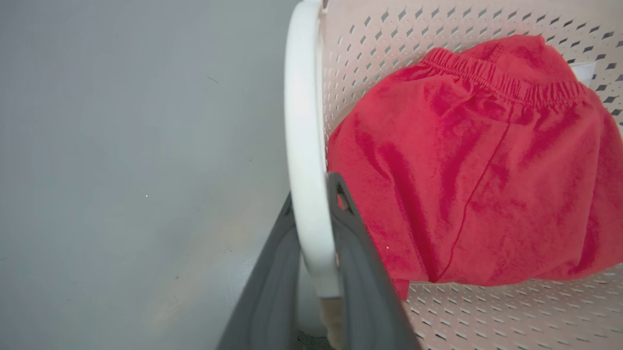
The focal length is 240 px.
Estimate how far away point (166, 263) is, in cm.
35.9
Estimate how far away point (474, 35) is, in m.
0.168
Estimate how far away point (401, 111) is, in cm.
15.8
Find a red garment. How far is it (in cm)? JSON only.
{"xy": [477, 160], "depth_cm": 15.2}
